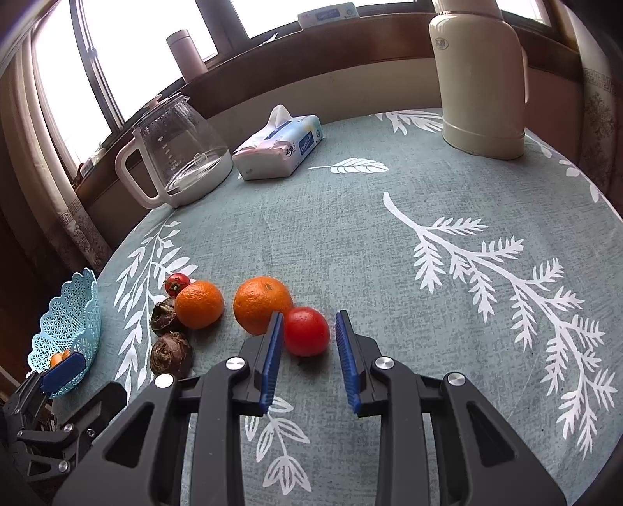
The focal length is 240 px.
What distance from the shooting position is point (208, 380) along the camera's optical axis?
0.065 m

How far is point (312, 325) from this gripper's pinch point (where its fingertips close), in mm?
6

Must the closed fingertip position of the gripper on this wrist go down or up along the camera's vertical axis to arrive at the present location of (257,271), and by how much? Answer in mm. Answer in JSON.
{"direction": "up", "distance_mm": 24}

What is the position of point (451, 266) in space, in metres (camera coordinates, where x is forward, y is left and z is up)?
(0.140, -0.094, -0.006)

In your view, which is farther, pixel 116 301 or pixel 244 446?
pixel 116 301

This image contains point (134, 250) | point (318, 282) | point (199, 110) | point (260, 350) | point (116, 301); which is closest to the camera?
point (260, 350)

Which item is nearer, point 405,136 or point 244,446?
point 244,446

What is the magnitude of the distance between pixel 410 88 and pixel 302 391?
0.554 metres

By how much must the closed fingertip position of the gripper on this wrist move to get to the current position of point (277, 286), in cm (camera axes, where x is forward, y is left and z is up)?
(1.9, 2.2, 1.8)

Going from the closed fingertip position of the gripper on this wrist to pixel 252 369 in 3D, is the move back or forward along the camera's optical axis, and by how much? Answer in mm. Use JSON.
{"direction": "back", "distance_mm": 52}

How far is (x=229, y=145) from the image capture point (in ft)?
1.737

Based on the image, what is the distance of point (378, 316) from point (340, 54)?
1.666 feet

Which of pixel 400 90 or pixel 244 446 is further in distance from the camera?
pixel 400 90

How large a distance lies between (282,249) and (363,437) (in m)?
0.158

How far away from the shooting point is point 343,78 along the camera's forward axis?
399 mm

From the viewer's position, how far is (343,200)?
0.727 feet

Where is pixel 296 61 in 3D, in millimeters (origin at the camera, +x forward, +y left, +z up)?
(381, 28, 414)

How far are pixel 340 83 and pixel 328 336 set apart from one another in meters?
0.500

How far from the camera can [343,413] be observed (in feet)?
0.345

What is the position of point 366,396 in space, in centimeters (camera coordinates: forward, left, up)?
(6.5, -1.8, -4.4)

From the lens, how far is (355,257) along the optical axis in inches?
6.87

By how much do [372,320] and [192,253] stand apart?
8.41 inches

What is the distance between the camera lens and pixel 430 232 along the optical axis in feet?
0.537

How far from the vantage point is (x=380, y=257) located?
167 millimetres

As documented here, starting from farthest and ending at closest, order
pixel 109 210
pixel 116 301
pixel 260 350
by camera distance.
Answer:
pixel 109 210
pixel 116 301
pixel 260 350

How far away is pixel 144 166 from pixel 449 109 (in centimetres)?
77.8

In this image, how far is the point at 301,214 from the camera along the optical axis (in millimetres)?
227
